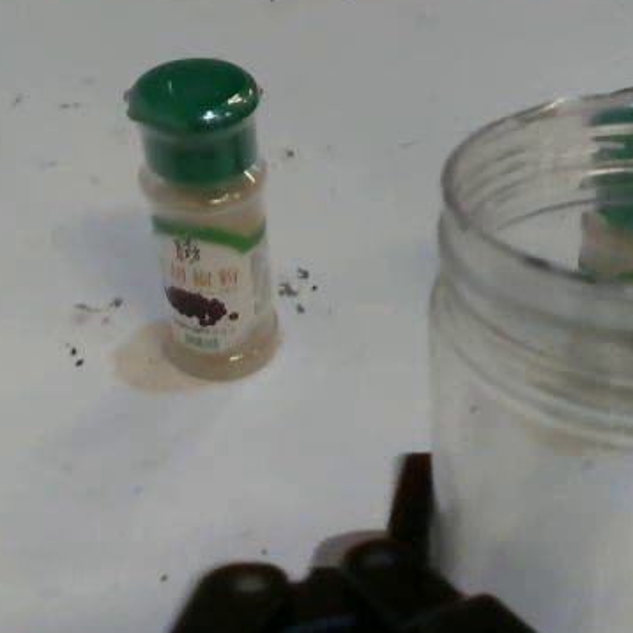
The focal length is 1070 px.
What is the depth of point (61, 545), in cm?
31.4
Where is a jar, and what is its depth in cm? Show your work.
Position in the image: (193, 106)
Edges: (152, 223), (263, 213)
Span in the image = √((263 - 152)² + (223 - 213)²) = 111 px
Actual span ≈ 3.4 cm
Distance from the camera = focal length × actual span / span in the image = 1070 × 3.4 / 111 = 32.8 cm
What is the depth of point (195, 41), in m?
0.545
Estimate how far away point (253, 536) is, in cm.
31.5
